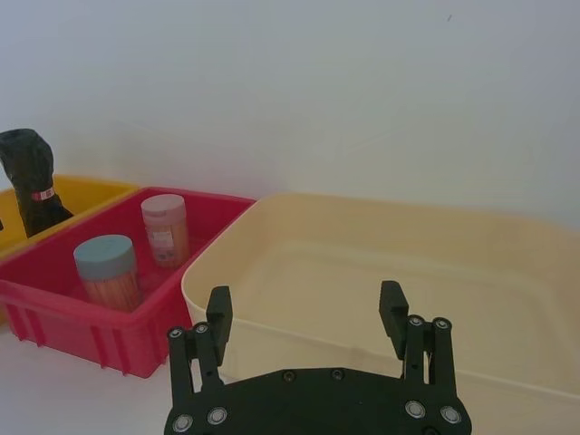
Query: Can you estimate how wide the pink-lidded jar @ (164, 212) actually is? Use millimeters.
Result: 46
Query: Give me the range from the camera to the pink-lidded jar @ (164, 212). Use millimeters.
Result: 409
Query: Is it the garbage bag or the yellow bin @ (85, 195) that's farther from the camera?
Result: yellow bin
